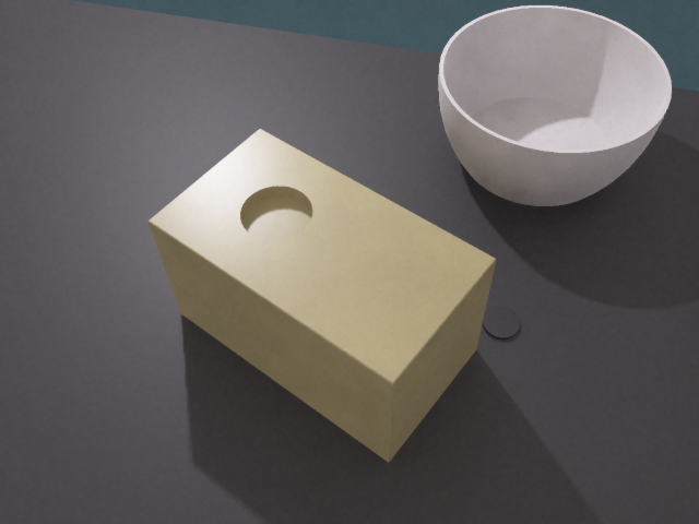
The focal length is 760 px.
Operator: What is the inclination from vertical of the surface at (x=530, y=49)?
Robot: 14 deg
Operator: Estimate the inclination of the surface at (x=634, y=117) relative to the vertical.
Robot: 19 deg
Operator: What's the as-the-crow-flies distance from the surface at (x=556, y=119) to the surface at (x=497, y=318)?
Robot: 16cm
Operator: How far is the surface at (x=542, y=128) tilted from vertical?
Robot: 90 deg
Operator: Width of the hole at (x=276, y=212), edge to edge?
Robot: 3cm
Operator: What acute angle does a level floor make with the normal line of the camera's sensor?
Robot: 53 deg
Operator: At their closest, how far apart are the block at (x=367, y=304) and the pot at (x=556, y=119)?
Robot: 8cm
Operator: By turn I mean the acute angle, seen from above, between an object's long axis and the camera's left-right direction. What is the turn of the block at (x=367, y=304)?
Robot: 38 deg
